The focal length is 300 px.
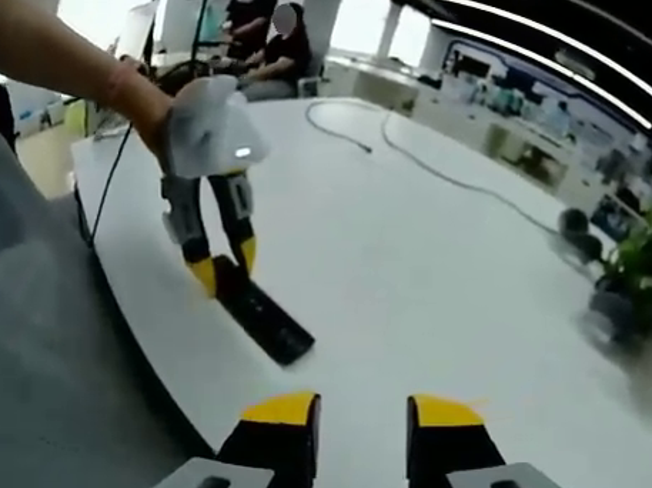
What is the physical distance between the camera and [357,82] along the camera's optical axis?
2.80 meters

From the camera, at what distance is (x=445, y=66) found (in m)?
4.14

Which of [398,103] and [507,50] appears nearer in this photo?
[398,103]

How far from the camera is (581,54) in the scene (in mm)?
2521

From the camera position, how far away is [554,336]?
1.072 feet

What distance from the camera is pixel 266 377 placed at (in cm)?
24.3

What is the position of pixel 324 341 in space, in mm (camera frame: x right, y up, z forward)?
(-3, -95, 284)

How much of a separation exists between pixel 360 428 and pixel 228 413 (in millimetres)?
109

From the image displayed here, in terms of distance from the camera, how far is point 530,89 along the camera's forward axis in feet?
11.02

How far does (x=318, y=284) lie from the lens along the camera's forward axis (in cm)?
34.2

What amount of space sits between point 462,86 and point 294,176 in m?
2.75

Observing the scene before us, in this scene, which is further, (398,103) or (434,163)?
(398,103)

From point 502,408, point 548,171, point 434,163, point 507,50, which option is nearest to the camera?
point 502,408

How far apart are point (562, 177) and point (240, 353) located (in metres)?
2.81

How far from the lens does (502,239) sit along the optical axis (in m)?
0.51

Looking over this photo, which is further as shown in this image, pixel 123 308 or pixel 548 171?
pixel 548 171

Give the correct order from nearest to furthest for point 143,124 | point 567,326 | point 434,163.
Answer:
point 143,124 → point 567,326 → point 434,163

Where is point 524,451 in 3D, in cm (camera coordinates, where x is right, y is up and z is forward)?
(18.9, -20.9, 19.7)

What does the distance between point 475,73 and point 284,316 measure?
515.7 cm

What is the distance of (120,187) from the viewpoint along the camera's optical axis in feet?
1.36

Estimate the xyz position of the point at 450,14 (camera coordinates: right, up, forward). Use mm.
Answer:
(1915, 3816, 3597)

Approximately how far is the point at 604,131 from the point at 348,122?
14.351 feet

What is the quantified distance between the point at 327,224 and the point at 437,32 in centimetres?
523.1
